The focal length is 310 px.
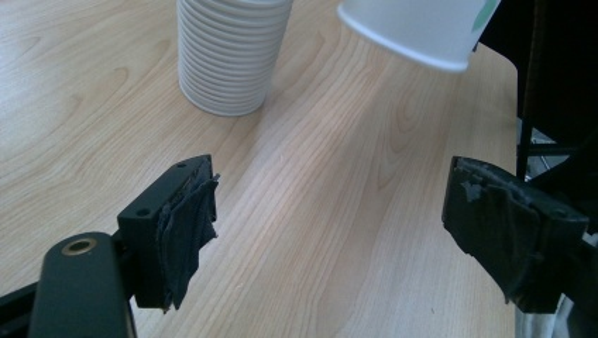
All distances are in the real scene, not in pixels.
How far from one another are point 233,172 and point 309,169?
58 mm

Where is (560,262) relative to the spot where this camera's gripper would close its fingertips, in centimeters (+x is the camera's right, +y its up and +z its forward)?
(3.8, -1.5, -5.6)

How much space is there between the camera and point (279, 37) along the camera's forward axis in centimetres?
20.5

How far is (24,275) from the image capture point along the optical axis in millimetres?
152

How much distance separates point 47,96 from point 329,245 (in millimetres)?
218

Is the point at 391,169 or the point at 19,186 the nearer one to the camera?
the point at 19,186

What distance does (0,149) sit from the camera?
0.180m

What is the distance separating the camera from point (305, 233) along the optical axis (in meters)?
0.208

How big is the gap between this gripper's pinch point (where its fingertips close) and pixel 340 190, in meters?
0.126

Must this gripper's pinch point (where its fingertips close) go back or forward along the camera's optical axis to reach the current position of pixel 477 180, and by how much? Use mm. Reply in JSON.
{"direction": "back", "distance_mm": 39}

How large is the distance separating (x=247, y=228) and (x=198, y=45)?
0.122m

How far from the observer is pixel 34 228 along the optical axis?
6.44 inches

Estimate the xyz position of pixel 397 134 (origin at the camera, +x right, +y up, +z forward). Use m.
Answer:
(0.093, 0.033, 0.289)

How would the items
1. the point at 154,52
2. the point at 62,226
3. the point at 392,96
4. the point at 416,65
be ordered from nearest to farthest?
1. the point at 62,226
2. the point at 154,52
3. the point at 392,96
4. the point at 416,65

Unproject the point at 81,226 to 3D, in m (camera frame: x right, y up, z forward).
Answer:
(-0.123, -0.032, 0.171)

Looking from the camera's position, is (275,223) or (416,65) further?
(416,65)

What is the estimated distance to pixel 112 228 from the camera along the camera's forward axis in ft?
0.571

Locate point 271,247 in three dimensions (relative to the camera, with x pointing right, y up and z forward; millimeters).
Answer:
(-18, -50, 196)

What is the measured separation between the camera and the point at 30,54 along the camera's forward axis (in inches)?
8.69

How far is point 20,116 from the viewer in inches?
7.65

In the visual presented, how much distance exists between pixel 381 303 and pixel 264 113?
16.7cm

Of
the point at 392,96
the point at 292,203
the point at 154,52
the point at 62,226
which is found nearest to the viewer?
the point at 62,226

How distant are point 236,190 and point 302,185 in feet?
0.161

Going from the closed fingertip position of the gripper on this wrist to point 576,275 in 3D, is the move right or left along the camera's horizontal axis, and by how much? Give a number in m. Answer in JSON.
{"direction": "right", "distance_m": 0.039}

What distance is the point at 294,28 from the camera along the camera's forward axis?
0.334 metres

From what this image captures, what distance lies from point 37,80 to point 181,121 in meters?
0.099

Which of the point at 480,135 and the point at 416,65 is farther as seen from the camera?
the point at 416,65
